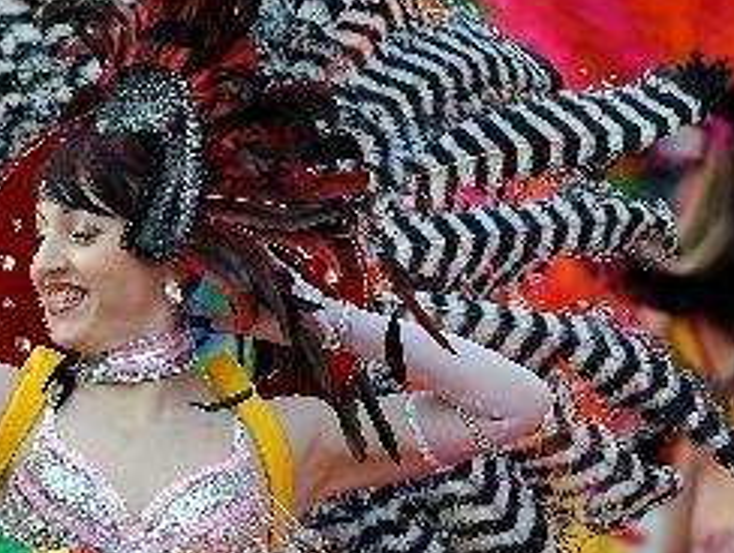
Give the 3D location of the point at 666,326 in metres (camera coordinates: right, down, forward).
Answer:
(0.55, 0.09, 10.87)

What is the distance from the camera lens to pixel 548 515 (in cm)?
743

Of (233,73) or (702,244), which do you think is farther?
(702,244)

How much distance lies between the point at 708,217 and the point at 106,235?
4085 mm

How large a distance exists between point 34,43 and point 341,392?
2.09 feet

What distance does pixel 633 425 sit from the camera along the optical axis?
751cm

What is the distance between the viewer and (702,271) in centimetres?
1054

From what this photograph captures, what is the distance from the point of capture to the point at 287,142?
264 inches

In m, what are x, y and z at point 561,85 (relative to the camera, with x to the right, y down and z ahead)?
(0.25, -0.24, 7.52)

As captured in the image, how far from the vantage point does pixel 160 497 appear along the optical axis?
6652 mm

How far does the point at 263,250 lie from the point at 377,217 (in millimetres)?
424

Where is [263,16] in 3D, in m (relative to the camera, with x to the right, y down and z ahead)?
(-0.12, -0.31, 7.04)

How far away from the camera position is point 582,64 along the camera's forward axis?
957 cm

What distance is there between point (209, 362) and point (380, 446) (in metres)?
0.23

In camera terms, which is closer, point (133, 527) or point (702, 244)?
point (133, 527)

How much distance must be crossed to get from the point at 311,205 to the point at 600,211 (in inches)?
27.2

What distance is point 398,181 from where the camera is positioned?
7116 millimetres

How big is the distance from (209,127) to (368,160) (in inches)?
18.8

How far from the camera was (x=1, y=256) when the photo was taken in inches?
276

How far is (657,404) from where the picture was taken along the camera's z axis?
7342 millimetres
